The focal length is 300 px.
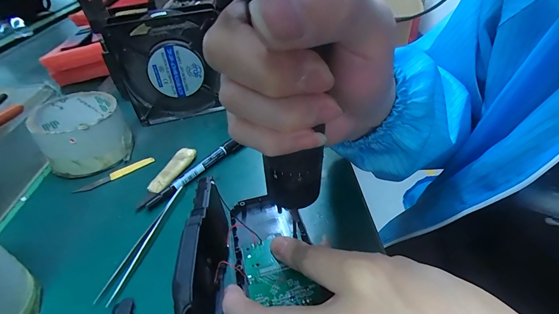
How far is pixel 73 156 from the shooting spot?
0.935 feet

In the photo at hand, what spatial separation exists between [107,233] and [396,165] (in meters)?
0.241

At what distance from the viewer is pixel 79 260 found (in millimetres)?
231

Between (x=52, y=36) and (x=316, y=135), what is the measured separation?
0.946 meters

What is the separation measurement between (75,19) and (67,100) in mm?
438

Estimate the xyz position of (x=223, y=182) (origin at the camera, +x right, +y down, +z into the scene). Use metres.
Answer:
(-0.057, 0.026, 0.308)

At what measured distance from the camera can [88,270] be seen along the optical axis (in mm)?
223

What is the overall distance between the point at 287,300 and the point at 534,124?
204mm

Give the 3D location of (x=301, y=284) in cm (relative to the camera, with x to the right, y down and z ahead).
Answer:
(1.4, 8.1, 19.1)

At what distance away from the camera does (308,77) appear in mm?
120

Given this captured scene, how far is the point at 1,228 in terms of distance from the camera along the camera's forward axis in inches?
10.01

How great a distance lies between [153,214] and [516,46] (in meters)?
0.321

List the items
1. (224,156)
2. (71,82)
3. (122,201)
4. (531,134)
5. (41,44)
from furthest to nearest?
(41,44), (71,82), (224,156), (122,201), (531,134)

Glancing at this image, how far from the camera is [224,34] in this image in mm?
119

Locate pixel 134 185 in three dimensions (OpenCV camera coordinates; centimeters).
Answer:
(-14.1, 2.7, 29.0)

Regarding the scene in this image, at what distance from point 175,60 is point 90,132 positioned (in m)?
0.117

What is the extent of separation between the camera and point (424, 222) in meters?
0.315

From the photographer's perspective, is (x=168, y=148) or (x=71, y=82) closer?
(x=168, y=148)

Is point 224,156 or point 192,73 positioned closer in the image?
point 224,156

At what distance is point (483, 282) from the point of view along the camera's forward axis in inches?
11.06

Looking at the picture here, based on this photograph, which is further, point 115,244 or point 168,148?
point 168,148

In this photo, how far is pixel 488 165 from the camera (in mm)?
241

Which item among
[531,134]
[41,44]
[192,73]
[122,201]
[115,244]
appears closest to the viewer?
[531,134]
